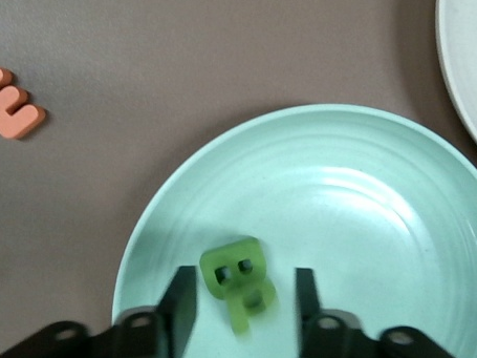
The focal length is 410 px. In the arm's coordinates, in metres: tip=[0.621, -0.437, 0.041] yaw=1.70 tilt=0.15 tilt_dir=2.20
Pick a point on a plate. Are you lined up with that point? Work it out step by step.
Plate: at (383, 228)
Where the gripper would land: (240, 277)
Error right in the image ≈ 0.076 m
Error up in the image ≈ 0.018 m
Image right, in the arm's axes = (cos(yaw), sin(yaw)) = (cos(1.70), sin(1.70)) = (-0.129, 0.992)
Image up, in the arm's axes = (-sin(yaw), cos(yaw)) = (-0.992, -0.129)
Move = error right · image right + error up · image up = 0.076 · (-0.129, 0.992) + 0.018 · (-0.992, -0.129) = (-0.028, 0.073) m
Target = tip + move = (0.621, -0.437) + (-0.028, 0.073) = (0.593, -0.364) m
Distance to move = √((-0.028)² + 0.073²) = 0.078 m
Lined up (within 0.02 m)? 0.078 ≥ 0.02, so no
